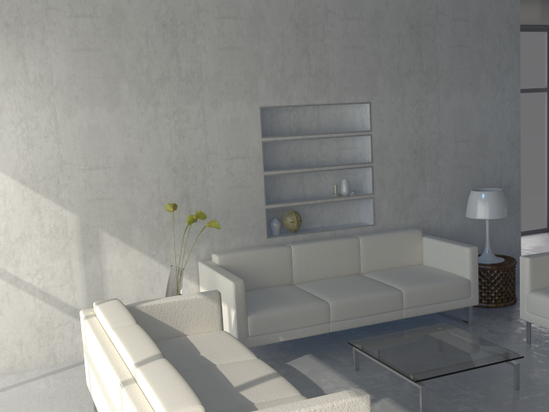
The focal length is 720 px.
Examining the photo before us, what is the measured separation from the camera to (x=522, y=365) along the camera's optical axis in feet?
14.4

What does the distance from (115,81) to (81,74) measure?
0.73 feet

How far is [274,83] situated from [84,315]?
2.29 meters

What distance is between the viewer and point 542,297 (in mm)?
4564

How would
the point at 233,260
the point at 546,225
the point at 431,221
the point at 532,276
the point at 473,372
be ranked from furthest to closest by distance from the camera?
the point at 546,225
the point at 431,221
the point at 233,260
the point at 532,276
the point at 473,372

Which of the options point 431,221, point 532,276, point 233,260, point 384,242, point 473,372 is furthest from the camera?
point 431,221

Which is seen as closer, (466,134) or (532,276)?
(532,276)

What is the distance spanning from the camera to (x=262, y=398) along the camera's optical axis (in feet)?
10.5

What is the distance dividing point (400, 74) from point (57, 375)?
339 centimetres

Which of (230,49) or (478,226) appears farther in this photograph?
(478,226)

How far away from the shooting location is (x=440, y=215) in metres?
6.01

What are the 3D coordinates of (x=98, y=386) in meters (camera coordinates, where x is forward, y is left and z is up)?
(3.56, 0.86, -0.89)

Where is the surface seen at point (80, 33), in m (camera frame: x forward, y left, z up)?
(4.81, 1.27, 1.13)

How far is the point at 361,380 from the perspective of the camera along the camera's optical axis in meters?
4.31

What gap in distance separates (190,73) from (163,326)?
189 centimetres

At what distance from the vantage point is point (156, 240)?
513 centimetres

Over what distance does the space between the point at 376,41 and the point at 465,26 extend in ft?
2.80

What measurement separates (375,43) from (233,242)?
1912 millimetres

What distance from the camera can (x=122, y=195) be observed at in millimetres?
5017

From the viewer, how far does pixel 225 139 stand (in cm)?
525

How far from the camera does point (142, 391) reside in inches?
110

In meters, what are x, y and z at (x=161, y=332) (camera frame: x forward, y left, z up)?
(4.15, 0.64, -0.73)

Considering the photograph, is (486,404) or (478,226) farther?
(478,226)
